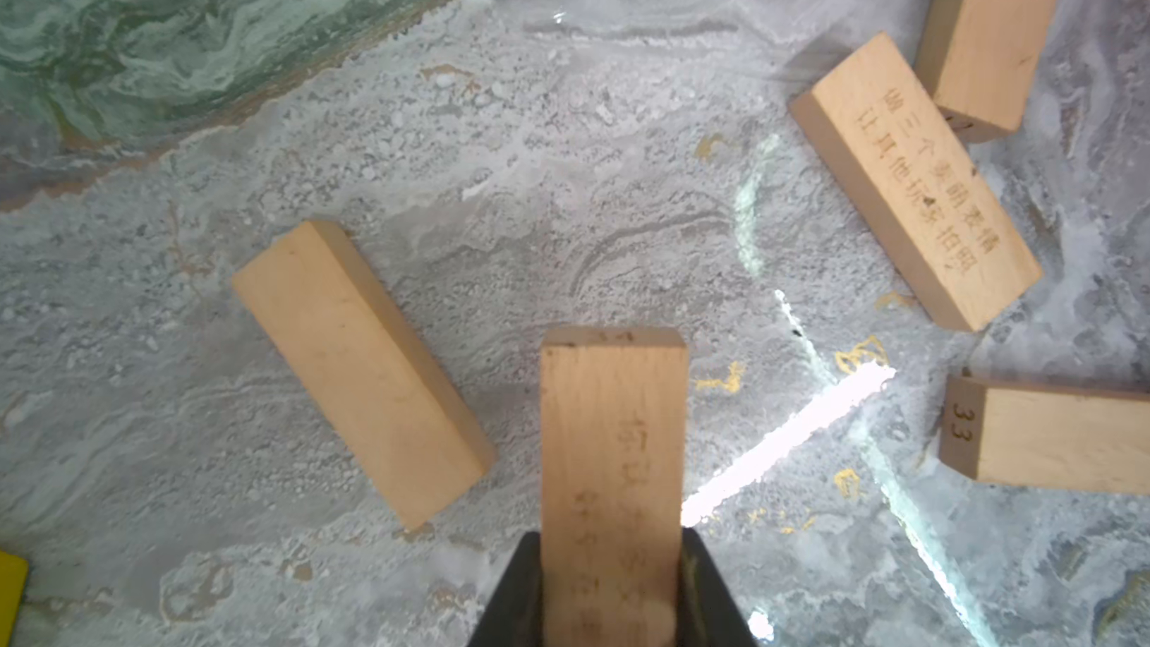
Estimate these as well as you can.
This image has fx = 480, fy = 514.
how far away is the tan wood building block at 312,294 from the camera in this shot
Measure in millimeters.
Looking through the camera, the tan wood building block at 312,294 is about 117 mm away.
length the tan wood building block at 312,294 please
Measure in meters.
From one end to the other, the tan wood building block at 312,294 is roughly 0.07 m.
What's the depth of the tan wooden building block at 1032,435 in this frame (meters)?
Looking through the camera, the tan wooden building block at 1032,435 is about 0.13 m away.
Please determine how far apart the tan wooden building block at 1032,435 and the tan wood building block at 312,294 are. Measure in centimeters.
The tan wooden building block at 1032,435 and the tan wood building block at 312,294 sit about 19 cm from each other.
